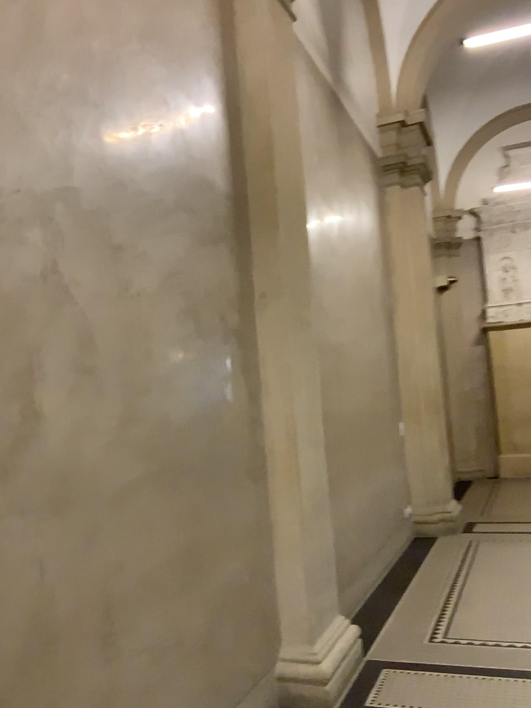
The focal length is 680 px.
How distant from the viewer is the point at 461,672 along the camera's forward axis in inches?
145

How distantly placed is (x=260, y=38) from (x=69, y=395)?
258 cm

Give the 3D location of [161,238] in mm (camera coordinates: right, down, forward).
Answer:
(-429, -476, 2813)

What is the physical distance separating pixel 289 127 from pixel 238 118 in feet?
1.08

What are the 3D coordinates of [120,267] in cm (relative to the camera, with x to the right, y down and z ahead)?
(-53, -32, 249)

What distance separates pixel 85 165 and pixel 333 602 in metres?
2.71

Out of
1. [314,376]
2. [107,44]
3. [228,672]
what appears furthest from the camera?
[314,376]

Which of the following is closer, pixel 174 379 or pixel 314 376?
pixel 174 379

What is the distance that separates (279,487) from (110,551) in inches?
59.1

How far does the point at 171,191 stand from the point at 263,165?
3.18 ft

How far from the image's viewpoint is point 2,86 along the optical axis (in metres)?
1.99

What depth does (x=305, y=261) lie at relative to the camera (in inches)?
158

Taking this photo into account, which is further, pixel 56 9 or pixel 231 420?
pixel 231 420

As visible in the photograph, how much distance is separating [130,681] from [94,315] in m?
1.25

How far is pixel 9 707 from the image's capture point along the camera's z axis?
178 centimetres

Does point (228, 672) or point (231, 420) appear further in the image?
point (231, 420)

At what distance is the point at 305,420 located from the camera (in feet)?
12.4

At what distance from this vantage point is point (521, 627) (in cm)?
426

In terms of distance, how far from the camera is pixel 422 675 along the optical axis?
367cm

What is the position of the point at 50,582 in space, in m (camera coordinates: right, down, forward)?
(-0.63, 0.67, 1.98)

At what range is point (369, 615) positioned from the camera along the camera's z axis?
465 centimetres

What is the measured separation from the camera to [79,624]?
2080mm

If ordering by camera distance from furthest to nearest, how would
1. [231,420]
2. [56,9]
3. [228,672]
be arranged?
1. [231,420]
2. [228,672]
3. [56,9]
